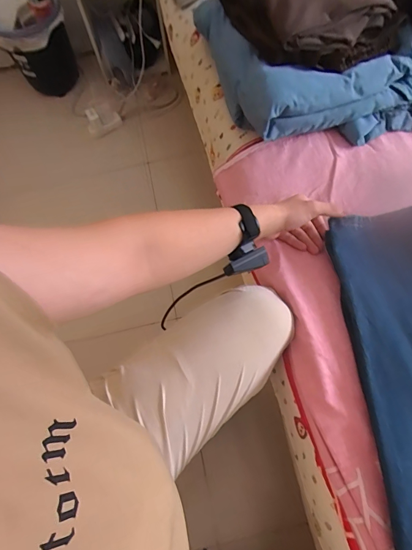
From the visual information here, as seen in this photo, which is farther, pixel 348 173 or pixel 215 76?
pixel 215 76

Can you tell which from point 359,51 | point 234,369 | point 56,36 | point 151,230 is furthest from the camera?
point 56,36

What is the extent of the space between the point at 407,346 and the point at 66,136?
1290 mm

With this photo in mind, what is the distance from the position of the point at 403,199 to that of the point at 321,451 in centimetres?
47.1

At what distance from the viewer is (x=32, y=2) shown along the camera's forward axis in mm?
1059

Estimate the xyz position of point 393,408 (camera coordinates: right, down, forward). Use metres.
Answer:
(0.262, 0.188, 0.465)

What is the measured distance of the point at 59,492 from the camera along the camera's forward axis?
0.777 ft

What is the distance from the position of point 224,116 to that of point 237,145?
0.072 meters

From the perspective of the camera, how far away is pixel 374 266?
21.87 inches

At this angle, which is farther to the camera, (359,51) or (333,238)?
(359,51)

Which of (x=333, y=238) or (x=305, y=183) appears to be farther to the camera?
(x=305, y=183)

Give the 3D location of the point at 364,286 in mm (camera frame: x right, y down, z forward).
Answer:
(252, 20, 543)

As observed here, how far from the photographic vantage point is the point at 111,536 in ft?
0.971

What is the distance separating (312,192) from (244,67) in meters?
0.266

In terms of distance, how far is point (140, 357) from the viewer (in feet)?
1.824

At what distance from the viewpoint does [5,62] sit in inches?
50.48

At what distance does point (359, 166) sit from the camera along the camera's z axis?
680 millimetres

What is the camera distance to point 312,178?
2.186 ft

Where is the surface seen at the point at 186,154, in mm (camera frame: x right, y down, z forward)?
(-69, -445, 1344)

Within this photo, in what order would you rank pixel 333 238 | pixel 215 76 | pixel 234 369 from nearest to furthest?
pixel 234 369 → pixel 333 238 → pixel 215 76

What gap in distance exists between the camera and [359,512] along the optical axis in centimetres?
43.7

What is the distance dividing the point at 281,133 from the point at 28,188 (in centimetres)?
109.6

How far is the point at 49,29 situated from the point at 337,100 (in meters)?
0.991
